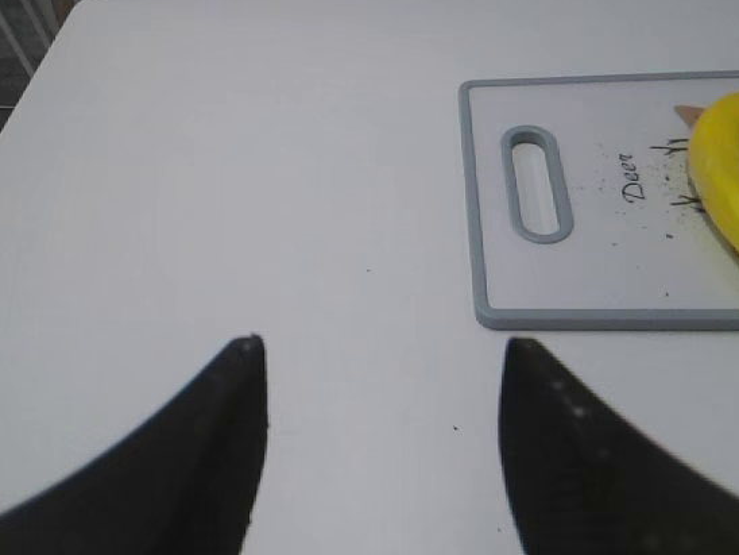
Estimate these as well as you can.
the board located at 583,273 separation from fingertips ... 31.9 centimetres.
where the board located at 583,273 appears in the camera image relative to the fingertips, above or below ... Above.
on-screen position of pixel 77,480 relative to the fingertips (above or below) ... Below.
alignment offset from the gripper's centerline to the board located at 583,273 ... Right 12.8 centimetres, then down 10.8 centimetres.
